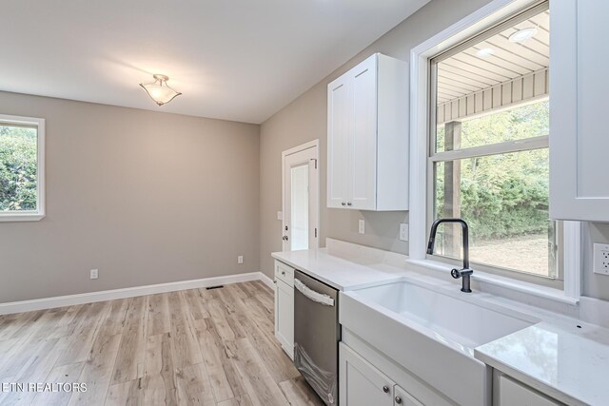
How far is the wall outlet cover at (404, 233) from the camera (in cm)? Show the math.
Endpoints: (403, 223), (403, 241)
True size ≈ 13.2 cm
Size in the image = 241 - 223 = 18 px
Focal length ≈ 280 px
Depth = focal length · true size / size in the image = 280 · 13.2 / 18 = 205.3 cm
